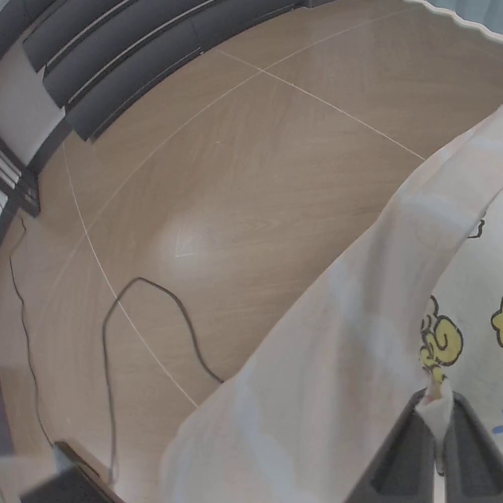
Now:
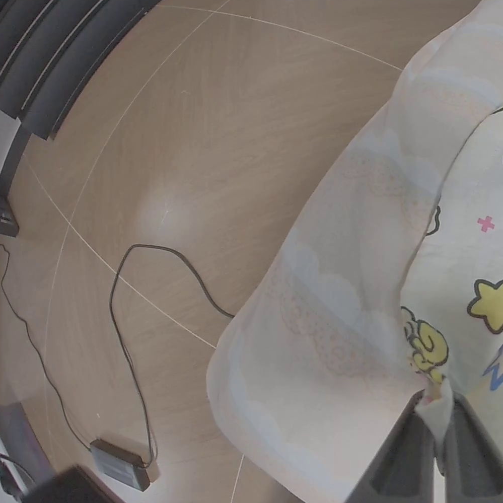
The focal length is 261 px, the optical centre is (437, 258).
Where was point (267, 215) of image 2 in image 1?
[269, 285]
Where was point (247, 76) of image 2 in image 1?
[278, 142]
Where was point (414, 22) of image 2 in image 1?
[443, 113]
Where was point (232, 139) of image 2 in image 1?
[252, 201]
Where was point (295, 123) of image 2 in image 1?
[314, 198]
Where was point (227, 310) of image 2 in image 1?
[212, 370]
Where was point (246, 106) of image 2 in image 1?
[272, 173]
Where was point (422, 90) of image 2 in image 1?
[410, 225]
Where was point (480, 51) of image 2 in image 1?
[484, 177]
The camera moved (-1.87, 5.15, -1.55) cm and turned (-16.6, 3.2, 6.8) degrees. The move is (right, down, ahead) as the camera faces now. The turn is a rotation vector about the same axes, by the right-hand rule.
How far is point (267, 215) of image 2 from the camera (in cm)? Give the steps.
Match in image 1: (269, 285)
Lens distortion: too large to triangulate
Estimated depth ≈ 48.9 cm
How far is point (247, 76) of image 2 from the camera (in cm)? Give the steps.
Match in image 1: (278, 142)
Lens distortion: too large to triangulate
Estimated depth ≈ 49.8 cm
